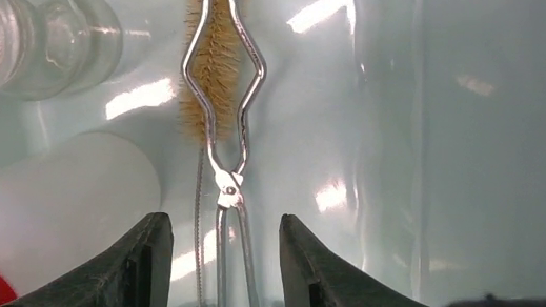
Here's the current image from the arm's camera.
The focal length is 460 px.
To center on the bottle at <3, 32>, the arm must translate left.
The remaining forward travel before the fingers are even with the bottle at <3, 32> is 3.2 centimetres.
